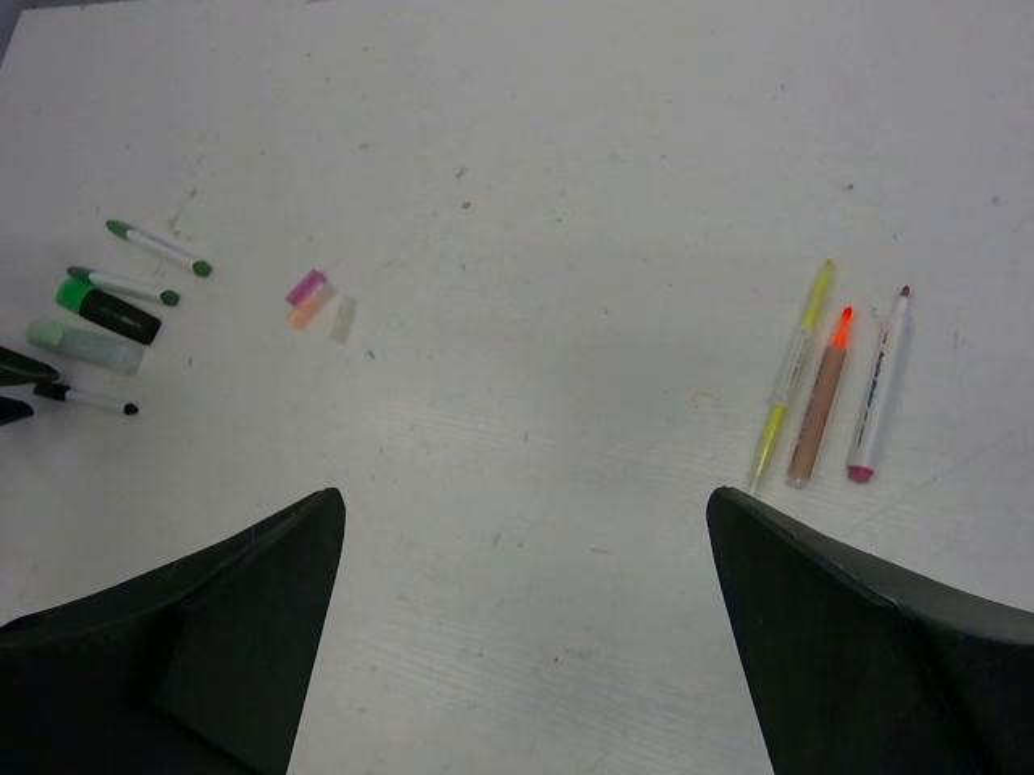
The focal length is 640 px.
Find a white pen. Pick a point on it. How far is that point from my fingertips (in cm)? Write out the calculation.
Where the fingertips would meet: pixel (523, 474), depth ~ 14.9 cm
White pen: pixel (878, 399), depth ~ 33.6 cm
Forward = object depth - fingertip depth = 33.6 - 14.9 = 18.7 cm
Right of the fingertips ~ 18.7 cm
Down from the fingertips ~ -1.7 cm
Straight-line distance = sqrt(forward**2 + right**2 + down**2) = sqrt(18.7**2 + 18.7**2 + (-1.7)**2) = 26.5 cm
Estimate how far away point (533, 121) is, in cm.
44.9
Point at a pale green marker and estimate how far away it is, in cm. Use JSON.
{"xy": [134, 234], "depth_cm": 52.8}
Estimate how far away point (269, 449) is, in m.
0.451
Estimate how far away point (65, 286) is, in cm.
52.4
